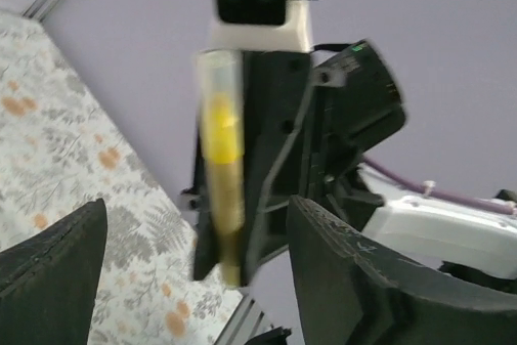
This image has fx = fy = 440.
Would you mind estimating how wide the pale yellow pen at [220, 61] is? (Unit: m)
about 0.012 metres
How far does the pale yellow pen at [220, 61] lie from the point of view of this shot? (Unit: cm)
about 13.2 centimetres
